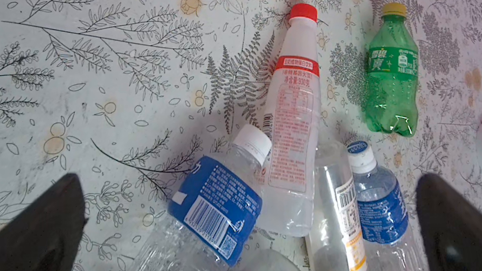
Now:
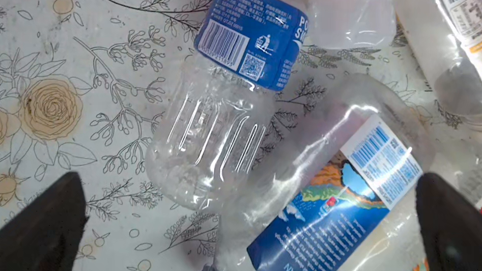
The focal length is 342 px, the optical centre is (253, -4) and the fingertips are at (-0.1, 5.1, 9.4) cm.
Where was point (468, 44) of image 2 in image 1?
[346, 239]
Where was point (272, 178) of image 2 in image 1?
out of view
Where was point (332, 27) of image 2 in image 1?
[277, 216]
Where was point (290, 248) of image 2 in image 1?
out of view
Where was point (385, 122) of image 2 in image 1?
out of view
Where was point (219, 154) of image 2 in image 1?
out of view
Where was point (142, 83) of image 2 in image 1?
[100, 238]
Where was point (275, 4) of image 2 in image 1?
[251, 195]
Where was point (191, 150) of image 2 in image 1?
out of view
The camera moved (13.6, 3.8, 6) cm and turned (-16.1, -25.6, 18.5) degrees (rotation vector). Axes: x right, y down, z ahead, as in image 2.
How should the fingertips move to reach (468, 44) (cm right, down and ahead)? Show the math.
Match in image 1: (346, 239)
Lens distortion: small
With the camera's turn undone = (346, 239) rotated by (16.1, 25.6, -18.5) degrees = (590, 93)
Shift in x = 590 - 468 = 122 px
Pixels from centre = 590 - 253 = 337 px
Depth = (focal length · move right - pixels from centre · move ahead) / shift = (342 · 13.6 - 337 · 6) / 122 = (4651.2 - 2022) / 122 = 2629.2 / 122 = 21.6 cm
Right of the camera ≈ 13.6 cm
Down from the camera ≈ 2.8 cm
Offset = (right, down, depth) - fingertips = (13.6, 2.8, 21.6) - (-0.1, 5.1, 9.4) = (13.7, -2.3, 12.2) cm
Between the fingers? no
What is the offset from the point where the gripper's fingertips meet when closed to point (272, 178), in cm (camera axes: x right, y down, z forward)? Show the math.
Match in image 1: out of view, so can't triangulate
Depth ≈ 20.8 cm
Right of the camera ≈ 1.1 cm
Down from the camera ≈ 10.3 cm
Offset = (right, down, depth) - fingertips = (1.1, 10.3, 20.8) - (-0.1, 5.1, 9.4) = (1.2, 5.2, 11.4) cm
Between the fingers? no
